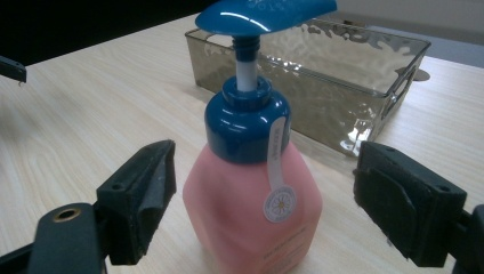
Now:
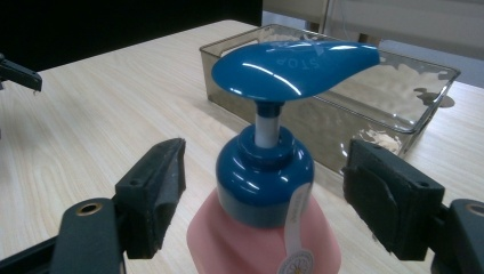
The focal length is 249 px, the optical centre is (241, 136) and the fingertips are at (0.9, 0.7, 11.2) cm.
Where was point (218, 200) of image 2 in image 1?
[209, 149]
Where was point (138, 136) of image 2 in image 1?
[130, 122]
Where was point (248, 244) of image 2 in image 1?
[237, 182]
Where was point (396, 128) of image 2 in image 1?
[370, 93]
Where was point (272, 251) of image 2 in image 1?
[257, 187]
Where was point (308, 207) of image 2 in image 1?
[288, 147]
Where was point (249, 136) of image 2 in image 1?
[232, 84]
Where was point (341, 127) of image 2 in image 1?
[322, 98]
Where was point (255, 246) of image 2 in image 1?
[243, 183]
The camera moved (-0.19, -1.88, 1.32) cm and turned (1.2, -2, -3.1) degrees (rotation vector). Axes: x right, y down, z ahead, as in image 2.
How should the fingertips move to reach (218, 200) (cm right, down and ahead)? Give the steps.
In image 1: (209, 149)
Lens distortion: small
With the camera's turn undone = (209, 149) rotated by (-1.2, 2, 3.1) degrees = (217, 153)
Disparity in y = 153 - 200 = -47 px
Pixels from centre = 153 - 136 = 17 px
Depth = (focal length * move down - pixels from centre * move ahead) / disparity = (249 * (-1.88) - 17 * 1.32) / (-47) = (-468.12 - 22.44) / (-47) = -490.56 / (-47) = 10.4 cm
Right of the camera = (x - centre x) * depth / focal length = (218 - 241) * 10.4 / 249 = -1.0 cm
Down from the camera = (y - centre y) * depth / focal length = (200 - 136) * 10.4 / 249 = 2.7 cm
From the fingertips = (right, down, depth) - fingertips = (-1.0, 2.7, 10.4) - (0.9, 0.7, 11.2) = (-1.9, 2.0, -0.8) cm
Between the fingers? maybe
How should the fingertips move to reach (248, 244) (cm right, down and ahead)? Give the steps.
In image 1: (237, 182)
Lens distortion: small
With the camera's turn undone = (237, 182) rotated by (-1.2, 2, 3.1) degrees = (243, 187)
Disparity in y = 187 - 244 = -57 px
Pixels from centre = 187 - 136 = 51 px
Depth = (focal length * move down - pixels from centre * move ahead) / disparity = (249 * (-1.88) - 51 * 1.32) / (-57) = (-468.12 - 67.32) / (-57) = -535.44 / (-57) = 9.4 cm
Right of the camera = (x - centre x) * depth / focal length = (248 - 241) * 9.4 / 249 = 0.3 cm
Down from the camera = (y - centre y) * depth / focal length = (244 - 136) * 9.4 / 249 = 4.1 cm
From the fingertips = (right, down, depth) - fingertips = (0.3, 4.1, 9.4) - (0.9, 0.7, 11.2) = (-0.6, 3.4, -1.8) cm
Between the fingers? no
